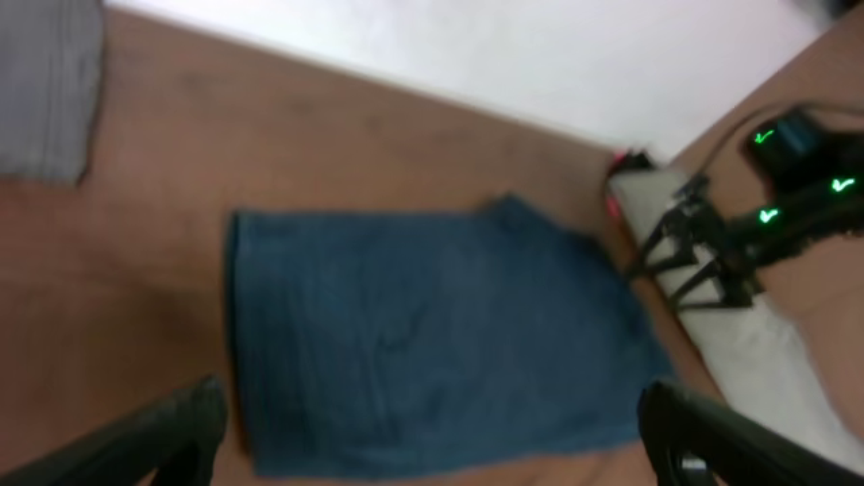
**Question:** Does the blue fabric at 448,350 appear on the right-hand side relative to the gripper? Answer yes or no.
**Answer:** Yes.

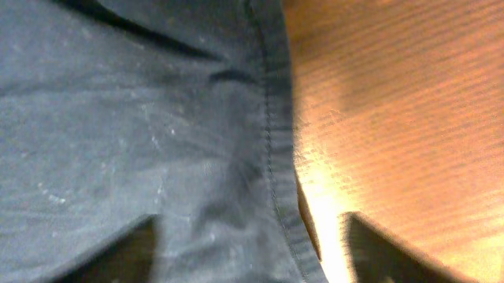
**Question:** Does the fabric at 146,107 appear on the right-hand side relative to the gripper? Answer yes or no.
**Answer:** No.

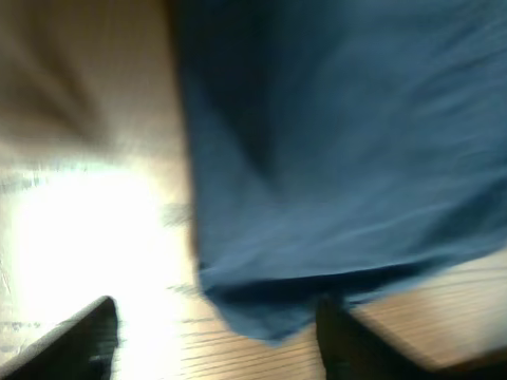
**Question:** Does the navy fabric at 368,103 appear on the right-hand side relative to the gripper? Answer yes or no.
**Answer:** Yes.

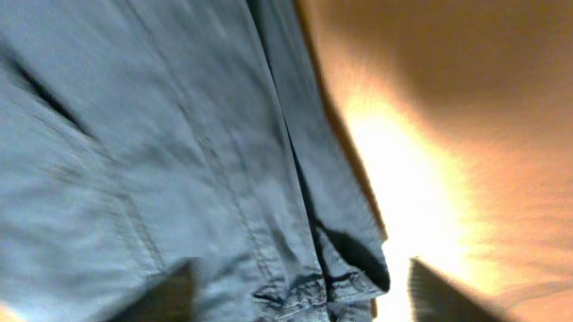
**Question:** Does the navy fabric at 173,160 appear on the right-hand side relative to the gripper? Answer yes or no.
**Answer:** No.

